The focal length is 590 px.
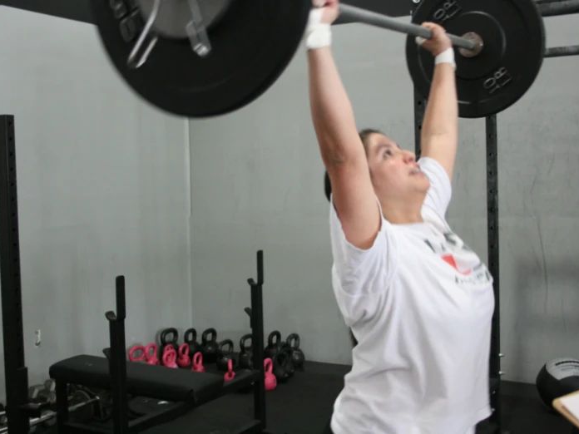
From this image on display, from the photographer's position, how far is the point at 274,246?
152 inches

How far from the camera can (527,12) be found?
1675 mm

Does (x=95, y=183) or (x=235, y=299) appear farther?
(x=235, y=299)

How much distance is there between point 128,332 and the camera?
358 cm

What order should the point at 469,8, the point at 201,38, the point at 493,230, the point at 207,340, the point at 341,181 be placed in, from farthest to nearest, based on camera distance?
the point at 207,340 > the point at 493,230 > the point at 469,8 > the point at 341,181 > the point at 201,38

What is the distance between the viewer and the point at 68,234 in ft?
10.4

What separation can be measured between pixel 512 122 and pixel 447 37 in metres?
1.84

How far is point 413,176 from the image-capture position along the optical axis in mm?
1230

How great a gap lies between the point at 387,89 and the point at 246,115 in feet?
3.11

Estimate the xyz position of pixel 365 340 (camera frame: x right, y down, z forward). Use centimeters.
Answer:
(14, 23, 111)

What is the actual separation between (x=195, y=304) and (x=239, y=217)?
71 cm

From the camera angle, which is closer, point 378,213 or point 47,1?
point 378,213

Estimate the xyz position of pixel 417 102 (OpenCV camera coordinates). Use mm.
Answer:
(499, -447, 2290)

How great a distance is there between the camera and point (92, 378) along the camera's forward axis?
2348mm

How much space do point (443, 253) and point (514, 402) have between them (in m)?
2.23

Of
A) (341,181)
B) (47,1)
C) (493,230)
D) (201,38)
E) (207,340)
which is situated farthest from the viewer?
(207,340)

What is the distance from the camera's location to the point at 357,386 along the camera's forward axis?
3.73ft

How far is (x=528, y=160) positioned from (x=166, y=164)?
7.27ft

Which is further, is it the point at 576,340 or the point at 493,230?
the point at 576,340

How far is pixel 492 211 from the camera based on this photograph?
2.54 metres

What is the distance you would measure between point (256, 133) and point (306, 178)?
46 centimetres

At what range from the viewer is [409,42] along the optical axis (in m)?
1.80

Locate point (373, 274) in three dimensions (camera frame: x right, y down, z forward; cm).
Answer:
(15, 10, 103)
